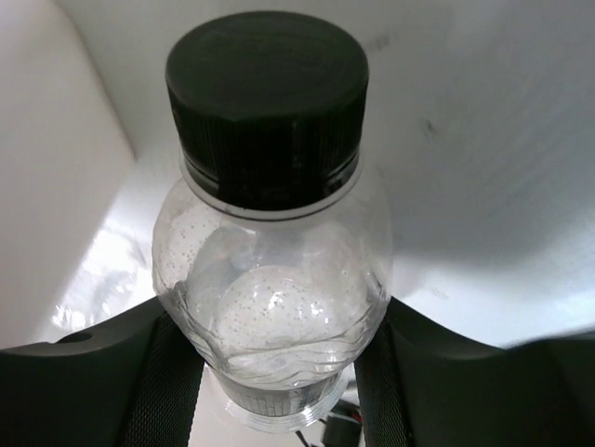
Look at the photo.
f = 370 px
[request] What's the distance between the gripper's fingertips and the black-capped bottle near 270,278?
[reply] 0.072 m away.
